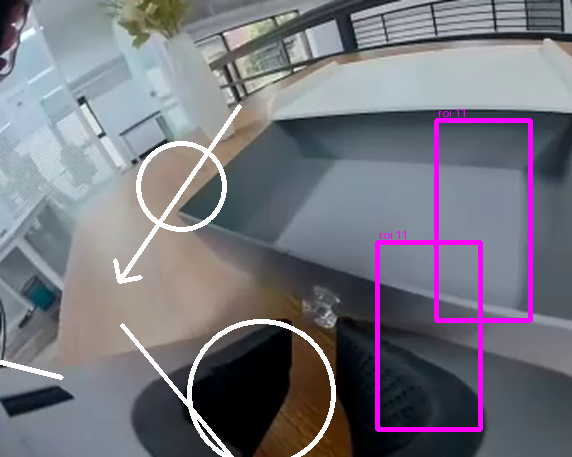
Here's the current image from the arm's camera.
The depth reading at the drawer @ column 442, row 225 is 15 centimeters.
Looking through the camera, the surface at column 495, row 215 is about 13 centimeters away.
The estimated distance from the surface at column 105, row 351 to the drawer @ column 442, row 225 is 29 centimeters.
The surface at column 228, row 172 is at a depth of 20 centimeters.
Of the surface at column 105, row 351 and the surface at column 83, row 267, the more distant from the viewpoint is the surface at column 83, row 267.
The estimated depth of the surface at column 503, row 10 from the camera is 310 centimeters.
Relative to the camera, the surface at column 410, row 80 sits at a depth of 17 centimeters.
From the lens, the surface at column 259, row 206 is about 22 centimeters away.
